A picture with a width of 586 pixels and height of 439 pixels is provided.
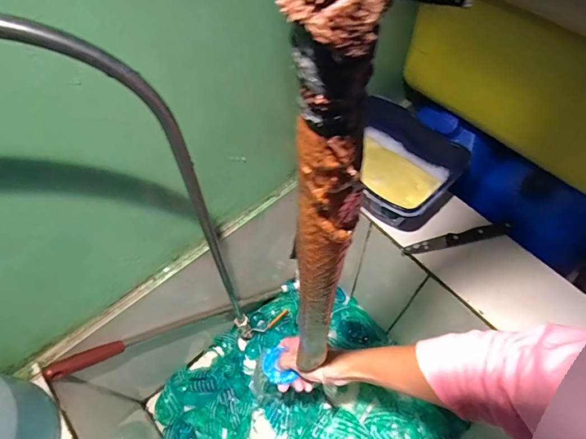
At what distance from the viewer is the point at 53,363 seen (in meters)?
0.504

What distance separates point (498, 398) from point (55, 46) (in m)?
0.461

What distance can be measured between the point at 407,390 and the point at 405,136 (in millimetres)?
387

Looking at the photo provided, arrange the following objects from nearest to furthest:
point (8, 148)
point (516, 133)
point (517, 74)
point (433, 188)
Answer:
point (8, 148)
point (517, 74)
point (516, 133)
point (433, 188)

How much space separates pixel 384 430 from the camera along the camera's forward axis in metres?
0.772

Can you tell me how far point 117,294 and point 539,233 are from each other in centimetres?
69.2

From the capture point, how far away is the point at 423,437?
0.756 m

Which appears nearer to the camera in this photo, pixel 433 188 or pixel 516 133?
pixel 516 133

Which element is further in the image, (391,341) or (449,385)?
(391,341)

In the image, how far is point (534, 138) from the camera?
520 mm

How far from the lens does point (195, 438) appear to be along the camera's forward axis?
0.762m

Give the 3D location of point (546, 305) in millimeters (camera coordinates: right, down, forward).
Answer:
(350, 119, 537)

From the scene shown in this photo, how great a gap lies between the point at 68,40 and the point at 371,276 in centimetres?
80.5

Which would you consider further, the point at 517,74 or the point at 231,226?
the point at 231,226

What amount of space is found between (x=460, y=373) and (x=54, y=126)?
46.2 centimetres

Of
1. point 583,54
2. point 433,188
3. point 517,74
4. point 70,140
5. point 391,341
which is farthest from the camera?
point 391,341

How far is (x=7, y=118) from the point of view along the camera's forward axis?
0.310 m

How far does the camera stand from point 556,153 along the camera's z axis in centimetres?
51.6

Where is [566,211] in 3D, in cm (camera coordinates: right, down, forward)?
(44.4, -1.3, 63.2)

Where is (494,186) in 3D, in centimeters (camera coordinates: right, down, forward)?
(32.7, -5.4, 62.8)

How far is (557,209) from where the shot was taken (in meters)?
0.633

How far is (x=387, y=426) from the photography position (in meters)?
0.774

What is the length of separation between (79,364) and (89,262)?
142mm
